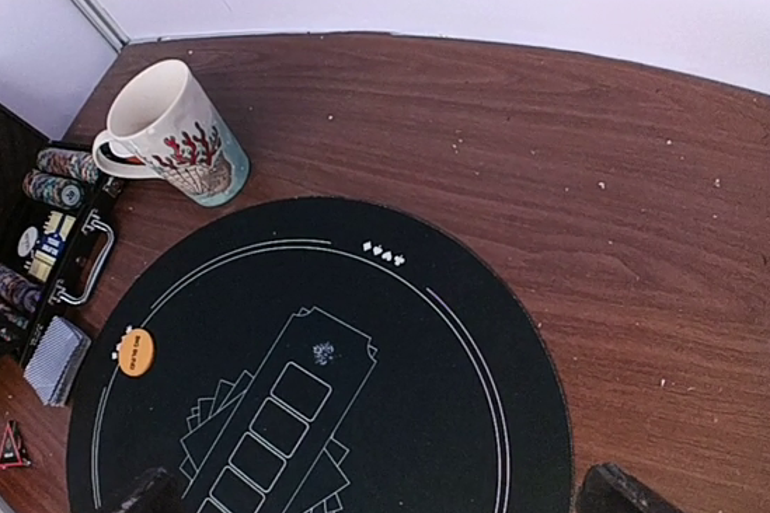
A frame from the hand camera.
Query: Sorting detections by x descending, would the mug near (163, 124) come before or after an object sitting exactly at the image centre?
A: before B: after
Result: B
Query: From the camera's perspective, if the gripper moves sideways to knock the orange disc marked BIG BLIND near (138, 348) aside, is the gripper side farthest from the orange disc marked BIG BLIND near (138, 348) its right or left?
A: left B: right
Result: B
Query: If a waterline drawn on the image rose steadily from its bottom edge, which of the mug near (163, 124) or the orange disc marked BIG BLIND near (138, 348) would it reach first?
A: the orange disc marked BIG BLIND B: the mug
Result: A
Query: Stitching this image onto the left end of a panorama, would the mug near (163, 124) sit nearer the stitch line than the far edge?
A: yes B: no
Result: B
